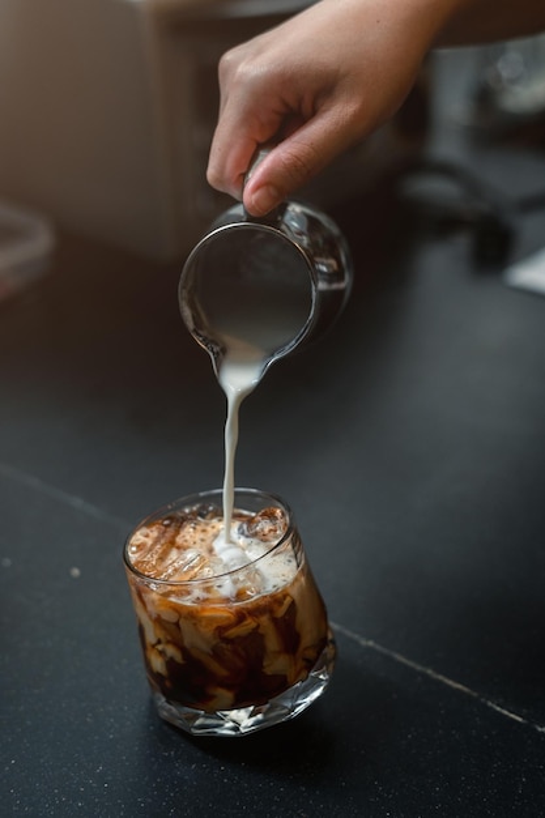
- Need depth of pixel 290,582 from the camera.
- It's about 68.0 cm away.
- Need depth of the glass rim at 194,505 from the camera.
- It's about 73.6 cm away.
- Need depth of the iced coffee drink from the camera.
- It's about 66.7 cm away.
- Need depth of the glass base from the camera.
- It's about 68.8 cm away.
- Need depth of pixel 472,549 from the camera.
- It's about 81.1 cm away.
- Need depth of pixel 497,379 from the camera.
- It's about 99.3 cm away.
- Estimate the camera's range to pixel 271,62.
- About 73.7 cm.
